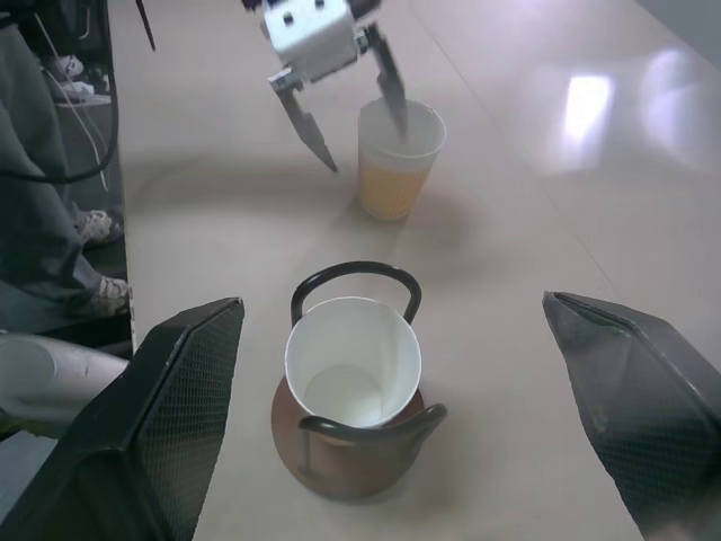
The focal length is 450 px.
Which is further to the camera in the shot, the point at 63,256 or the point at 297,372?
the point at 63,256

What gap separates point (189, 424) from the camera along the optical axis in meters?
0.071

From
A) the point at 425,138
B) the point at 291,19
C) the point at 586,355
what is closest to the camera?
the point at 586,355

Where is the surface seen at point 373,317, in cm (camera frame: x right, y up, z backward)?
(1.1, -2.7, -26.0)

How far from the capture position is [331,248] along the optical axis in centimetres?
38.9

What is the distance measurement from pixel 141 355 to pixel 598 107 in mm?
637

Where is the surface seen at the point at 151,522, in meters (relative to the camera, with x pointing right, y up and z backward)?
(-0.028, -0.035, -0.061)

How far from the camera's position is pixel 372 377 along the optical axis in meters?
0.317

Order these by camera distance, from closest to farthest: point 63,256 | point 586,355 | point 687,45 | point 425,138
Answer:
point 586,355 → point 425,138 → point 687,45 → point 63,256

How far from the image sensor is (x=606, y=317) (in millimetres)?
80

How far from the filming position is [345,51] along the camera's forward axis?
0.868 ft

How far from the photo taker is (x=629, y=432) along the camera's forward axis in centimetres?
7.3

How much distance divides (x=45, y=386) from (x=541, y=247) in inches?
19.28

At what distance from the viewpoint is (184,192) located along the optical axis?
16.02 inches

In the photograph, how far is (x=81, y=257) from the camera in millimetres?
1026

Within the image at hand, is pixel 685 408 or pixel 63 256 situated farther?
pixel 63 256

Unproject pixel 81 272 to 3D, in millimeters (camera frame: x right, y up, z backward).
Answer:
(-631, -4, -1019)

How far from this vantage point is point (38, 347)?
16.88 inches

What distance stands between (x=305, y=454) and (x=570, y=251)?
305mm

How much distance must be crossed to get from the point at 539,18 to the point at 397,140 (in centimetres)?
46.7

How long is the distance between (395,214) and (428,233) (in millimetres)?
35

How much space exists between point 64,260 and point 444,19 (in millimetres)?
892
